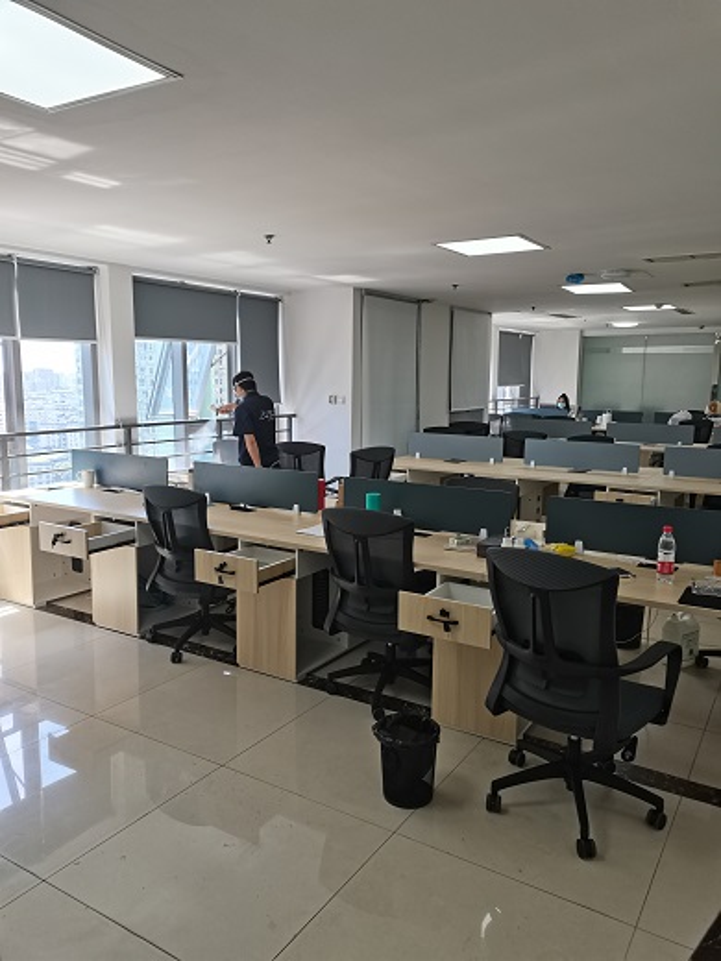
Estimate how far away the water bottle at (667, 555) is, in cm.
291.9
